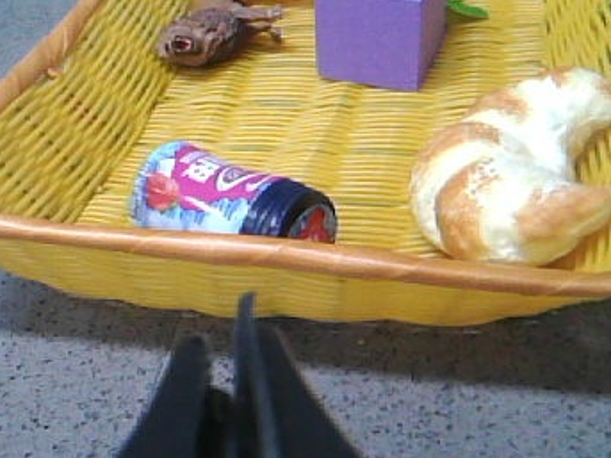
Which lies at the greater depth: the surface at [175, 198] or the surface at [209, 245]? Farther: the surface at [175, 198]
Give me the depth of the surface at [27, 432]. Around 32.5cm.
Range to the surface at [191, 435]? I'd estimate 8.7cm.
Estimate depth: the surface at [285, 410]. The camera is 9.2cm from the surface at [285, 410].
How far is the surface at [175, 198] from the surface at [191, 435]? Just about 27.3cm.
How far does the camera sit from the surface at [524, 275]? The depth is 29.3cm.
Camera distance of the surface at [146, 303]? I'd say 36.0cm.
